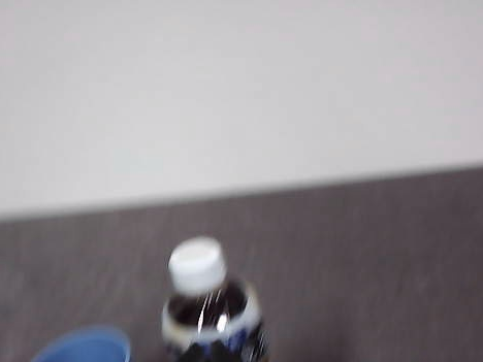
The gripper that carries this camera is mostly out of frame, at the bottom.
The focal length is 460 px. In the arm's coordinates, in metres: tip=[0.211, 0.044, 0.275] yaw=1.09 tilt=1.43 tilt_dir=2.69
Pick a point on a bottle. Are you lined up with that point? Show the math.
Bottle: at (213, 306)
Where the gripper would land if lowered vertically: below the picture
Gap right in the picture ~ -0.015 m
Gap up in the picture ~ 0.123 m
Picture right, in the arm's axes = (cos(yaw), sin(yaw)) = (cos(1.09), sin(1.09)) = (0.462, 0.887)
Picture up, in the arm's axes = (-sin(yaw), cos(yaw)) = (-0.887, 0.462)
Move = gap right * picture right + gap up * picture up = -0.015 * (0.462, 0.887) + 0.123 * (-0.887, 0.462) = (-0.116, 0.044) m
Target = tip + move = (0.211, 0.044) + (-0.116, 0.044) = (0.095, 0.088) m
Length of the move = sqrt((-0.116)**2 + 0.044**2) = 0.124 m
Lined up (within 0.02 m)? 0.124 >= 0.02, so no
